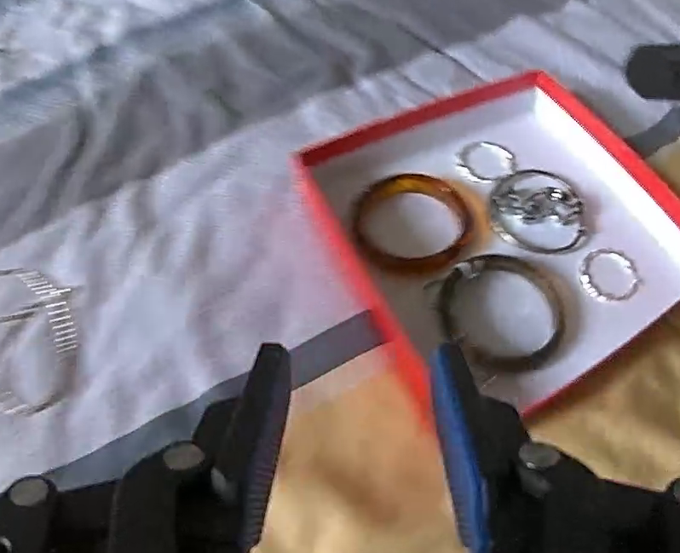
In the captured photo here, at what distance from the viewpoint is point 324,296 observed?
0.309 meters

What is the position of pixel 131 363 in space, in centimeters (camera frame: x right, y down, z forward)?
(-12.2, 5.3, 28.8)

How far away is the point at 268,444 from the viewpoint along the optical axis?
0.310ft

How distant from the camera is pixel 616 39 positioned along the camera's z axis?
432 mm

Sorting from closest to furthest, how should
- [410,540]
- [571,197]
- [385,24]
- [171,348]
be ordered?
[410,540] < [171,348] < [571,197] < [385,24]

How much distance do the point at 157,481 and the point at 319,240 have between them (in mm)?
262

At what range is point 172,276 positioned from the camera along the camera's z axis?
1.059 feet

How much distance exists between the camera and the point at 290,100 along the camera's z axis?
40.9 centimetres

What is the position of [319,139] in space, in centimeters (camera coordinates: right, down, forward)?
(-1.6, -10.1, 37.9)

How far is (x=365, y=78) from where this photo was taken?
16.41 inches

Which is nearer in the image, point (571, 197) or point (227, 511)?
point (227, 511)

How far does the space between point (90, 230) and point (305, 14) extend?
31.9cm

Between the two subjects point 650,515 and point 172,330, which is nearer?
point 650,515

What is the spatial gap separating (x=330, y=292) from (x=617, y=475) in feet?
0.632

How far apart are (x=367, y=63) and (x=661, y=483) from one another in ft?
1.287

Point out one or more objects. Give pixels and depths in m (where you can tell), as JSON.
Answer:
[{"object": "dark bangle", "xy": [501, 313]}, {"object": "box", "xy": [616, 159], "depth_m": 0.324}, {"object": "amber bangle", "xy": [420, 223]}, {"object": "bed", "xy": [198, 6], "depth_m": 0.540}, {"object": "large silver hoop", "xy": [539, 210]}]

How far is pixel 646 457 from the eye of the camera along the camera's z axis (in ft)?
0.755

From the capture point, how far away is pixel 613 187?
33.7cm
